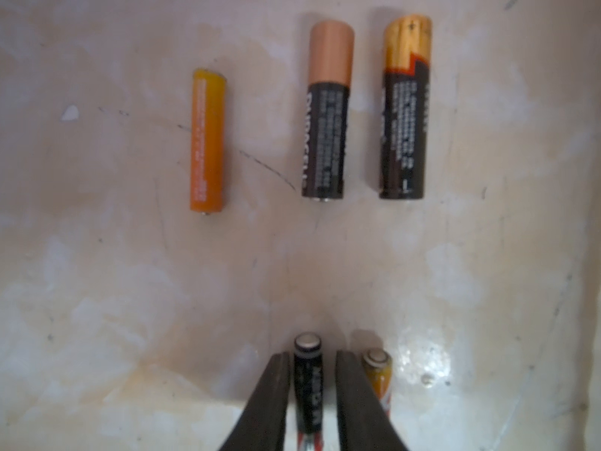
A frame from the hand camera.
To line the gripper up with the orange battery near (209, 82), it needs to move 3 cm left.
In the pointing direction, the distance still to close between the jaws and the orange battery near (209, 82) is 3 cm.
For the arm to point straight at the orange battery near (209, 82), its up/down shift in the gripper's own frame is 9 cm up.
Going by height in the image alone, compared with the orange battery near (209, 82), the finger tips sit lower.
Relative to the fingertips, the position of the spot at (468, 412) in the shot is lower.
